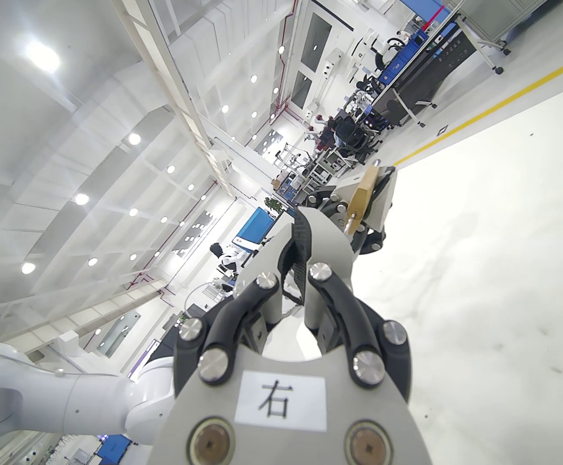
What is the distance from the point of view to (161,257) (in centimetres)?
608.9

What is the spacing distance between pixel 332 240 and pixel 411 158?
2.737 meters

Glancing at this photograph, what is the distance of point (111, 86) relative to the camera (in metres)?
2.594

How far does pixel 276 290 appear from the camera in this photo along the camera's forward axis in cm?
8.3

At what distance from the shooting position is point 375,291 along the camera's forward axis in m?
0.406

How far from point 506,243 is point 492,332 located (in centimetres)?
10.9

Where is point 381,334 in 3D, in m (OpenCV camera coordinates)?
(0.032, 0.038, 0.068)

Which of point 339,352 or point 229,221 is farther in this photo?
point 229,221

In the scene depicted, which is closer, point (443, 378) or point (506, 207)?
point (443, 378)

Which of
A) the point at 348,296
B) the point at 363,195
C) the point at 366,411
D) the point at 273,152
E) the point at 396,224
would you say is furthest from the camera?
the point at 273,152

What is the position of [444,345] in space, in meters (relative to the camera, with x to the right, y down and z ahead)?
(0.187, 0.148, 0.236)

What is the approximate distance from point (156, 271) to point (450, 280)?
7.124 meters

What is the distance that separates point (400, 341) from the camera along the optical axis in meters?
0.065

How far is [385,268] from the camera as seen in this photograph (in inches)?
16.54

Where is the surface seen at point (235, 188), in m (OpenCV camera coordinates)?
(-1.491, -0.971, 6.438)

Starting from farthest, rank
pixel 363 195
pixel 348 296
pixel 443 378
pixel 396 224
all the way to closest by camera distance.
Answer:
pixel 396 224 > pixel 443 378 > pixel 363 195 > pixel 348 296

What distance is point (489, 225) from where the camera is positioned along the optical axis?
0.271 metres

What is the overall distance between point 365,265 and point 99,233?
490.6 centimetres

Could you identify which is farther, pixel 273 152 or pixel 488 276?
pixel 273 152

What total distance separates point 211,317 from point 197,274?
263.46 inches

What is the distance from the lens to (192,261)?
20.153 feet

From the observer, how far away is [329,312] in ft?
0.259

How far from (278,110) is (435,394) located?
709.2cm
